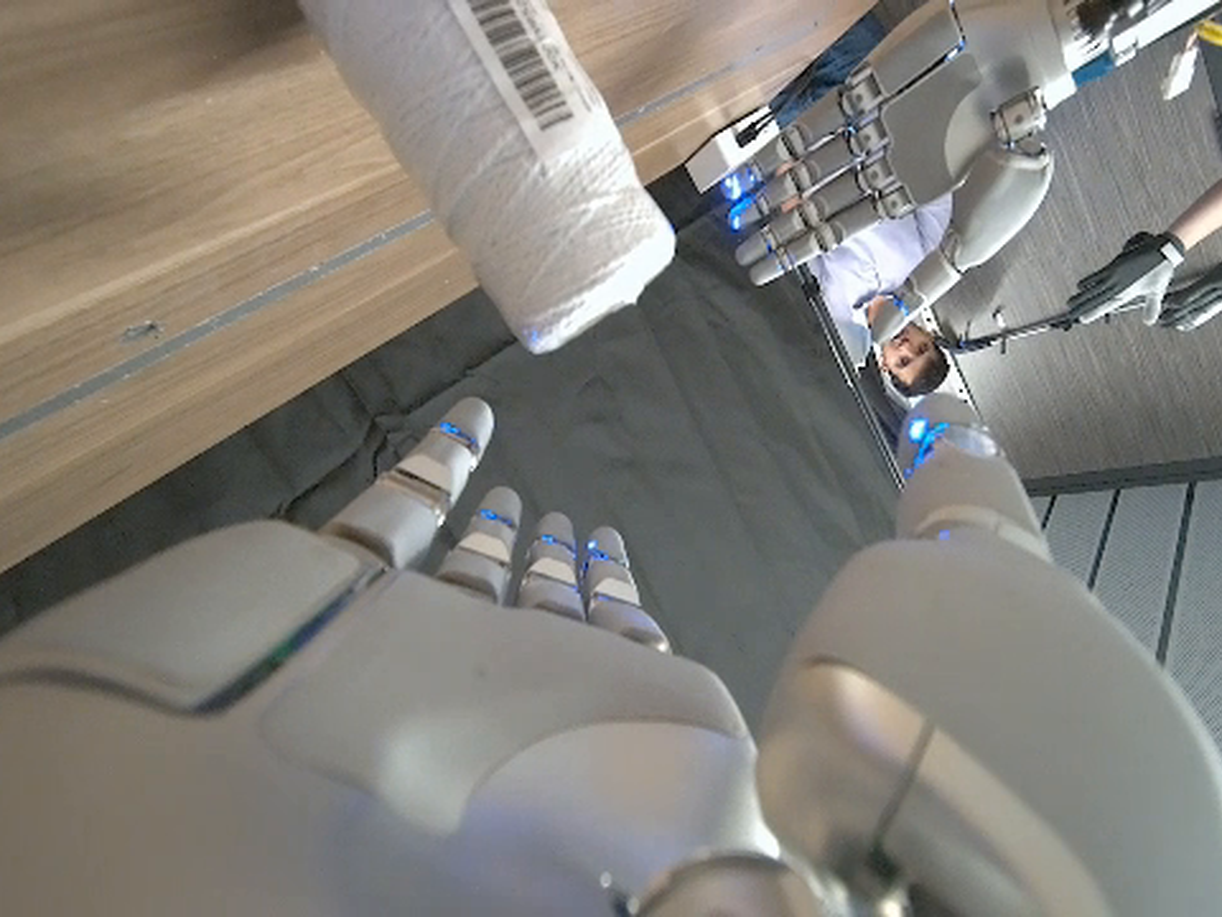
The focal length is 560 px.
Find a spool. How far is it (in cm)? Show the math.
Position in the image: (492, 149)
Edge pixels: (415, 182), (587, 76)
Span in pixels = sqrt((587 - 415)^2 + (182 - 76)^2) = 202 px
True span ≈ 4.6 cm
Distance = focal length * true span / span in pixels = 560 * 4.6 / 202 = 12.8 cm
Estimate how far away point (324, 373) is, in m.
0.503
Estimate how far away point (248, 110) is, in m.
0.167
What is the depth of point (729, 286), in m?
0.937
